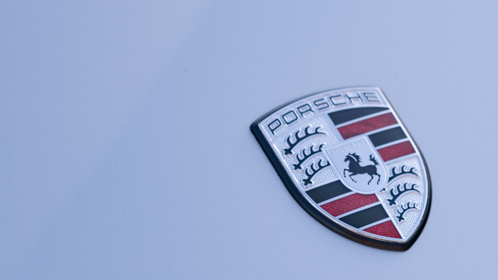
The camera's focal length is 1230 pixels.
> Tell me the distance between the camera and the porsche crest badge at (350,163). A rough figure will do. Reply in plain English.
The camera is separated from the porsche crest badge at (350,163) by 36 centimetres.
